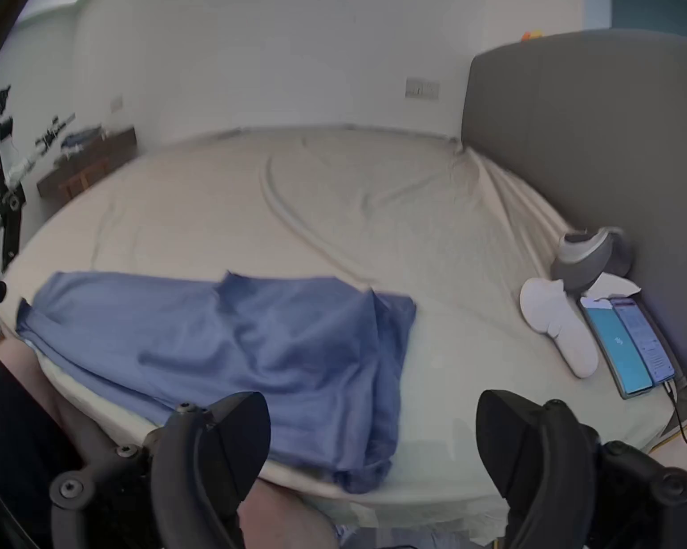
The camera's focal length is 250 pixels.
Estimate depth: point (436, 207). It's 0.435 meters away.
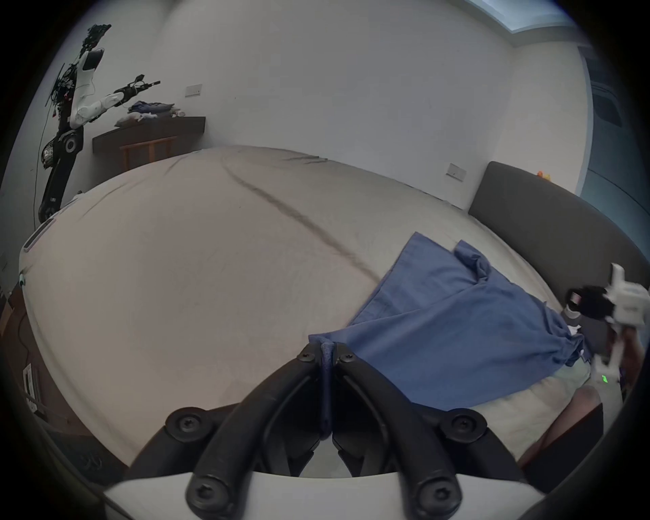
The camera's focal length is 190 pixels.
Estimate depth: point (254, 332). It's 0.163 meters away.
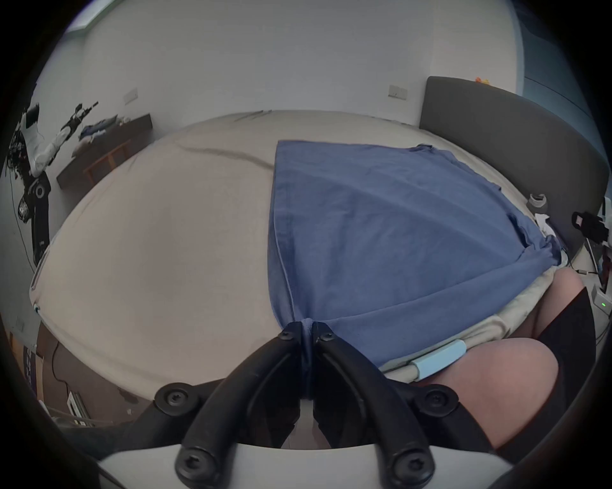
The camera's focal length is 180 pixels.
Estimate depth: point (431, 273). It's 0.157 meters away.
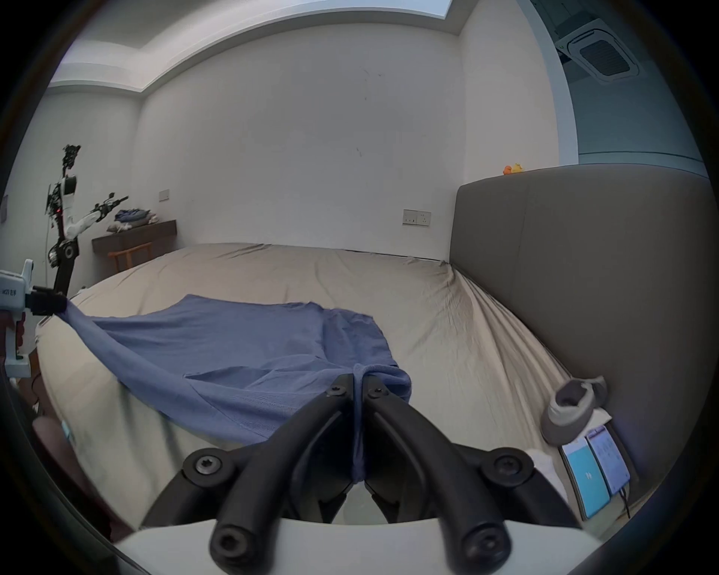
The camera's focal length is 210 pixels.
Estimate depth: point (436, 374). It's 0.370 meters away.
